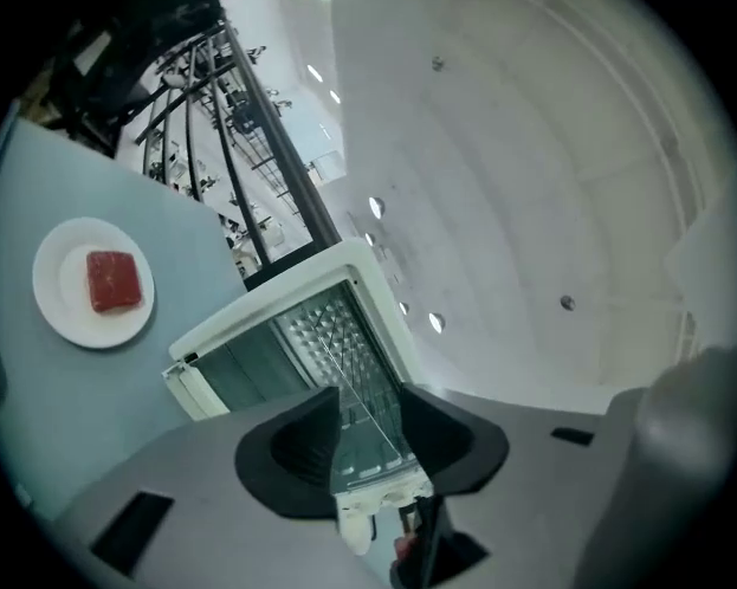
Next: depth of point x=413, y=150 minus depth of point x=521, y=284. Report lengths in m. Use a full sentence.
The camera's distance to point x=413, y=150 is greater than its distance to point x=521, y=284 by 0.47 meters.

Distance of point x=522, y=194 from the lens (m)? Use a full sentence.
In this image, the depth of point x=522, y=194 is roughly 1.77 meters.

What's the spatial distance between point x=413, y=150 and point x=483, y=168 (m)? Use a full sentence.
As the crow flies, point x=413, y=150 to point x=483, y=168 is 1.50 meters.

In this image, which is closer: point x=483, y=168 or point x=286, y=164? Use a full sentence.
Looking at point x=483, y=168 and point x=286, y=164, what sits nearer the lens is point x=286, y=164.

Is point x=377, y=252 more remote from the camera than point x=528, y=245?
yes

